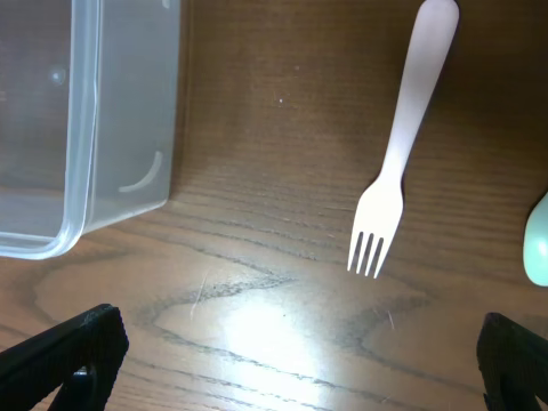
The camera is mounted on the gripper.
Placing a thin print of this photo face down on a lightbox and looking down through the paper, which side would the pale pink plastic fork at [379, 211] appear on: right or left?
a) left
b) right
Answer:
a)
Suppose the pale pink plastic fork at [379, 211] gets bumped leftward in the photo. Does that move it toward the centre?
a) no
b) yes
Answer:
b)
Sweeping your eyes across from the left edge, would the container at [56, 69] be seen before or after the midpoint?
a) after
b) before
Answer:
b)
